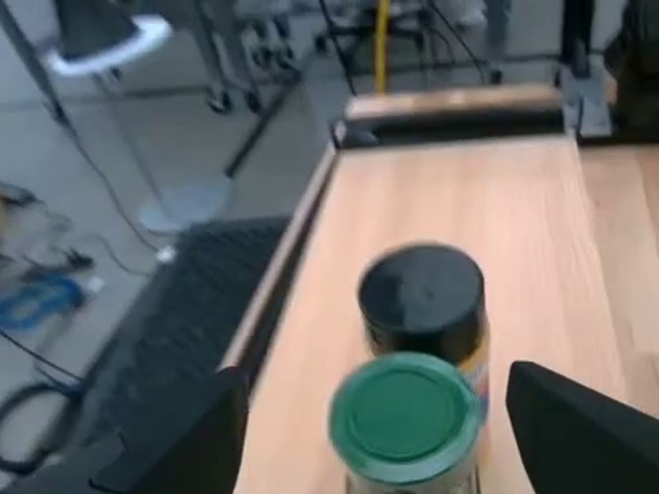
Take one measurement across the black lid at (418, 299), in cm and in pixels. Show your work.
Physical span ≈ 4.3 cm
Edge pixels: (358, 292), (482, 308)
Span in pixels = √((482 - 358)² + (308 - 292)²) = 125 px
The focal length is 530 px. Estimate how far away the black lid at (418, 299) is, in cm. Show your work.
Distance = focal length × physical span / span in pixels = 530 × 4.3 / 125 = 18.2 cm
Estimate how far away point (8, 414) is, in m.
1.524
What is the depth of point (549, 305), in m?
0.306
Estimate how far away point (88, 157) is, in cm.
269.3
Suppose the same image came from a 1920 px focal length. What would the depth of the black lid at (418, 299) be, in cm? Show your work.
Distance = focal length × physical span / span in pixels = 1920 × 4.3 / 125 = 66.0 cm
